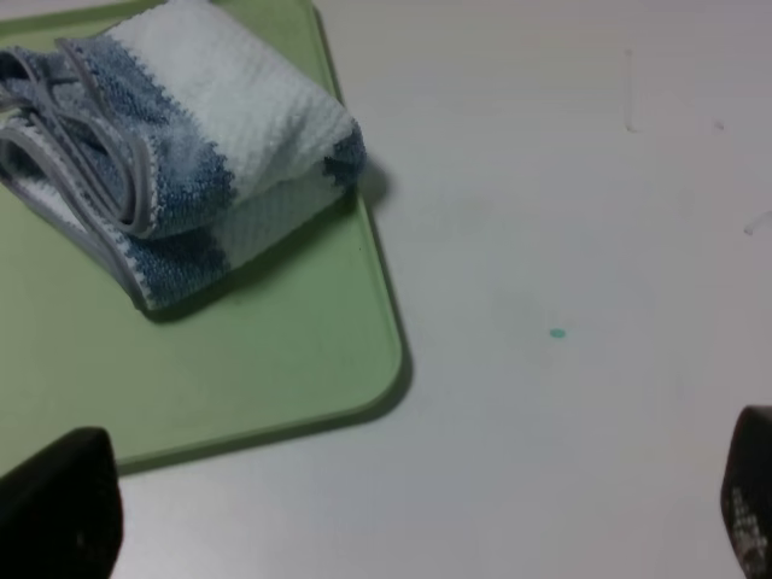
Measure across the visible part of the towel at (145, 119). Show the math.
Actual span: about 17.1 cm
Edge pixels: (58, 39), (277, 240)
Span in the image = sqrt((277 - 58)^2 + (240 - 39)^2) = 297 px
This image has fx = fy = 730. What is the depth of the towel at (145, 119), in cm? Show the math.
Distance = focal length * actual span / span in the image = 730 * 17.1 / 297 = 42.0 cm
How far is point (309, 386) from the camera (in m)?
0.397
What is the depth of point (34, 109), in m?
0.437
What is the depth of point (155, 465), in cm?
37.9
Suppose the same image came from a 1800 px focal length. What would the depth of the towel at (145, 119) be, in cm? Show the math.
Distance = focal length * actual span / span in the image = 1800 * 17.1 / 297 = 103.6 cm
